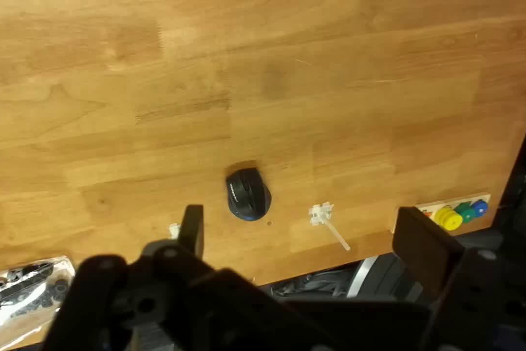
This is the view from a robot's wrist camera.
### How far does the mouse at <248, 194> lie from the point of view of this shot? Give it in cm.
Around 56.7 centimetres

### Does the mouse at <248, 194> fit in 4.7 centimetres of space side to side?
No

